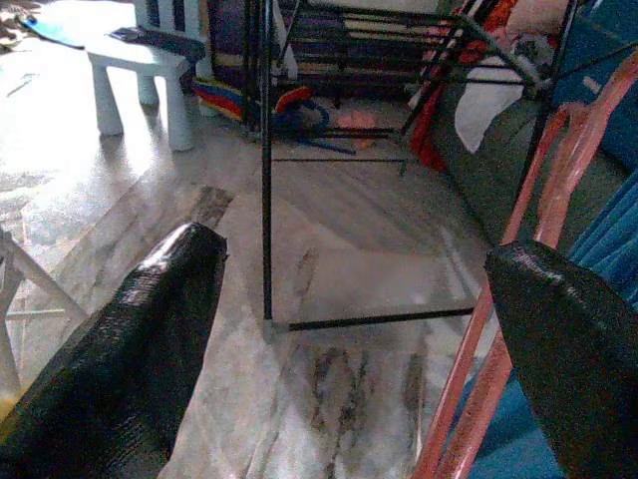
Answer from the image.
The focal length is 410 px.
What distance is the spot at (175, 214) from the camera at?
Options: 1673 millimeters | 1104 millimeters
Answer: 1104 millimeters
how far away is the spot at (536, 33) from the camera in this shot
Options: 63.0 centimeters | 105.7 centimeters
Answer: 105.7 centimeters
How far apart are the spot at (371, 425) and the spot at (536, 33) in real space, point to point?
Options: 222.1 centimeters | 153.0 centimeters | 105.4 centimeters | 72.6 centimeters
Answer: 105.4 centimeters
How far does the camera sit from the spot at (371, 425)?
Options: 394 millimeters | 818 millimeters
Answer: 818 millimeters
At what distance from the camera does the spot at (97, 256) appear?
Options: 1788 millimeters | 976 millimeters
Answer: 976 millimeters
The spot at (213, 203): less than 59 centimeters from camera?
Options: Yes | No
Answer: No
